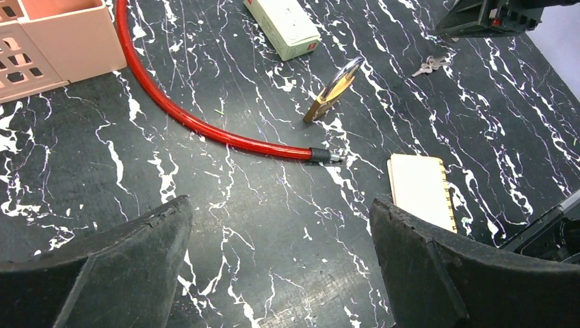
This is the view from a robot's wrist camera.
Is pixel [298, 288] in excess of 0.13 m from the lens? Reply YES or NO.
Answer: YES
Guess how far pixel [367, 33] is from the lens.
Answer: Roughly 46.9 cm from the viewpoint.
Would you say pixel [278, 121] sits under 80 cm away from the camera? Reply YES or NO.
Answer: YES
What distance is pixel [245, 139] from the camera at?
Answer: About 34.5 cm from the camera.
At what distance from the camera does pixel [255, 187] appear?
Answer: Looks like 34.0 cm.
